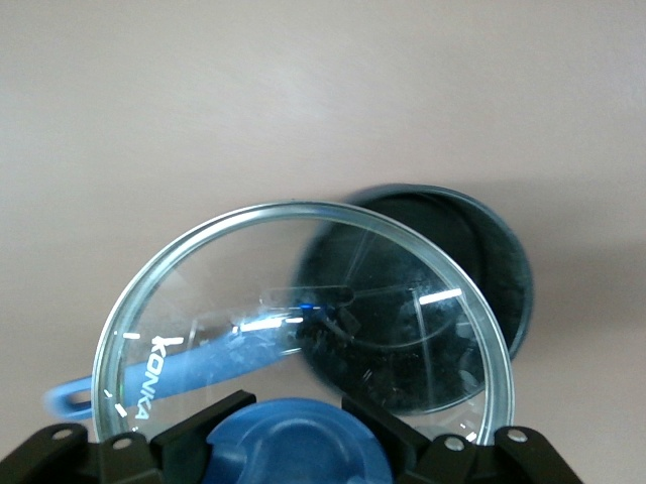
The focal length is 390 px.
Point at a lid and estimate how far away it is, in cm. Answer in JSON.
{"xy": [375, 322], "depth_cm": 19.0}
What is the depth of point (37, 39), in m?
0.30
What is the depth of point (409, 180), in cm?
33.2
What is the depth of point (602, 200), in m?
0.34
